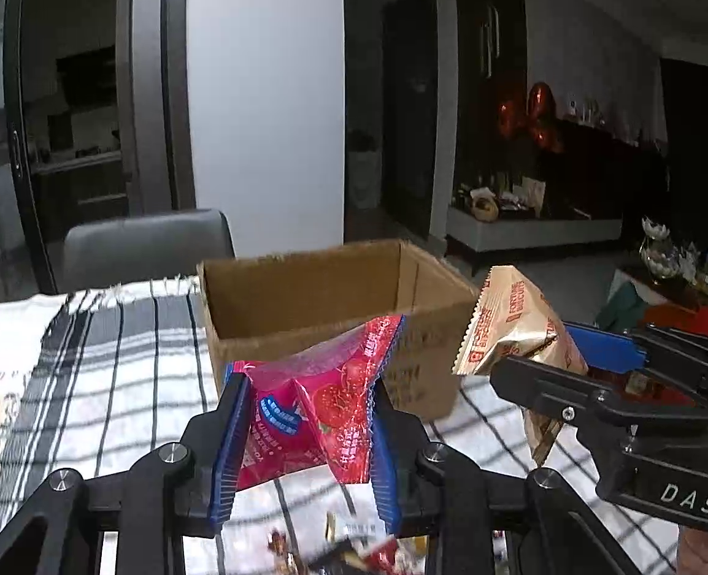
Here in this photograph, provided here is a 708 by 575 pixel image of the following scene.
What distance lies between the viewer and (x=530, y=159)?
2.57 m

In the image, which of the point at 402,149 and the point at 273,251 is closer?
the point at 273,251

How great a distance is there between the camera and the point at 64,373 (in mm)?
391

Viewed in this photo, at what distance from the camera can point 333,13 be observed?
1165mm

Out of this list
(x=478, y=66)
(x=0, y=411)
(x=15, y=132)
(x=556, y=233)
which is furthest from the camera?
(x=556, y=233)

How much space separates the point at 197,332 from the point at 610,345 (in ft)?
1.65

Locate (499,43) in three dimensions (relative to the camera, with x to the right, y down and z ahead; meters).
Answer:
(1.105, -1.715, 2.146)

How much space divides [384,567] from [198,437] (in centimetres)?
23.1

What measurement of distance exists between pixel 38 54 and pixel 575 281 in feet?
16.09

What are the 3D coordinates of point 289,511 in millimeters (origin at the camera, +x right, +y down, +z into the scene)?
(-50, 192, 278)

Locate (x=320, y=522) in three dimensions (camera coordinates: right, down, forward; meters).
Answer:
(-0.022, 0.197, 0.272)

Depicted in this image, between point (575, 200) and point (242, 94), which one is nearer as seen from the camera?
point (242, 94)

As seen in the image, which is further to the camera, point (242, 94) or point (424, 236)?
point (424, 236)

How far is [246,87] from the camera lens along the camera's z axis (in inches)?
46.92

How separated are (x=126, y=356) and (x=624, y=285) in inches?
31.56

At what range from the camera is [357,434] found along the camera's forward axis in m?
0.10

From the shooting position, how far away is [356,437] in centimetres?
9.7

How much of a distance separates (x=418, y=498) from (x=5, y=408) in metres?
0.52

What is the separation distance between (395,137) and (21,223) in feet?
9.95

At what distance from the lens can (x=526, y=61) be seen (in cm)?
229.6

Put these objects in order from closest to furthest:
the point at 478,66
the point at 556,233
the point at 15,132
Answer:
the point at 15,132
the point at 478,66
the point at 556,233

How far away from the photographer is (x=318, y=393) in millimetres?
102

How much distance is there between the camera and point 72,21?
1.98m
